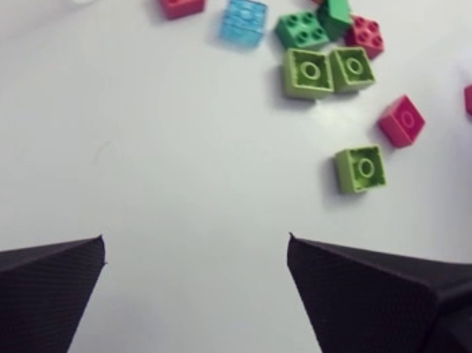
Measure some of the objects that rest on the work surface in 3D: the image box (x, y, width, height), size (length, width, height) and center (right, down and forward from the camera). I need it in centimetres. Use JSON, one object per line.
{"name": "lime green toy brick", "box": [334, 146, 52, 48], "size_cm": [3.5, 3.1, 2.2], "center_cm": [9.3, -0.4, 22.0]}
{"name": "red toy brick", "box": [378, 96, 47, 52], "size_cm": [3.9, 3.5, 2.3], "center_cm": [14.3, -4.5, 23.5]}
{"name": "lime green toy brick", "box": [275, 12, 54, 38], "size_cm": [3.5, 3.2, 2.2], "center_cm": [5.5, -11.2, 22.6]}
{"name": "lime green toy brick", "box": [283, 49, 50, 49], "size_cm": [3.6, 3.6, 2.3], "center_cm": [5.4, -7.5, 22.0]}
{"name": "red toy brick", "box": [345, 15, 39, 44], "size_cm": [3.5, 3.2, 2.1], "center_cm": [11.8, -12.1, 24.0]}
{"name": "lime green toy brick", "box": [328, 47, 47, 45], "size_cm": [3.8, 3.5, 2.3], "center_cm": [9.5, -8.4, 23.0]}

